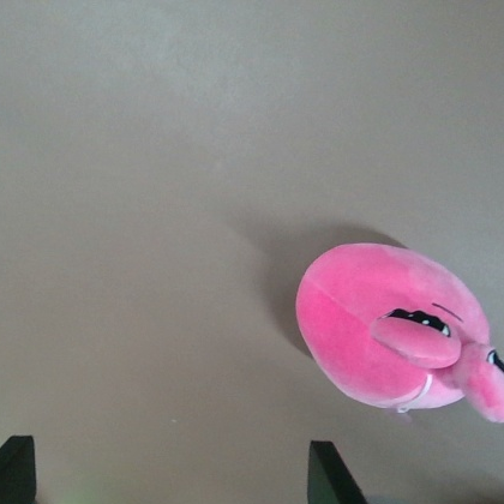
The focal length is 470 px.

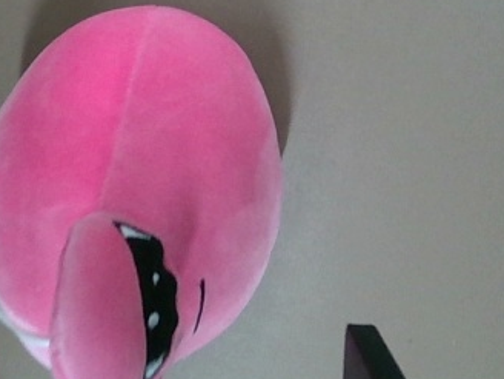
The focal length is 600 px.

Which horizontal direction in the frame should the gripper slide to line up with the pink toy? left
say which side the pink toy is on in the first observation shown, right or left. right
